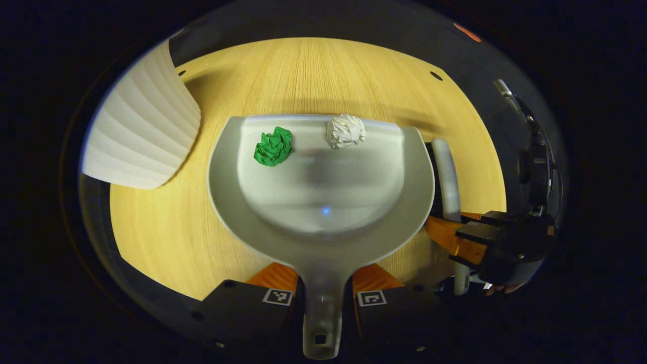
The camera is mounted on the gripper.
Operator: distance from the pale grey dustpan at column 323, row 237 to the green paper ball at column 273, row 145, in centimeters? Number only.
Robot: 11.2
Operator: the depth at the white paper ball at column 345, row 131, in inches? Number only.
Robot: 5.7
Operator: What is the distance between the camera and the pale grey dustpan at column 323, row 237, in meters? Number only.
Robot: 0.143
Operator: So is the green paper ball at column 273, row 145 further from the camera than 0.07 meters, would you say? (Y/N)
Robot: Y
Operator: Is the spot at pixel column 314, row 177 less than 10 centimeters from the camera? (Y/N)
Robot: N
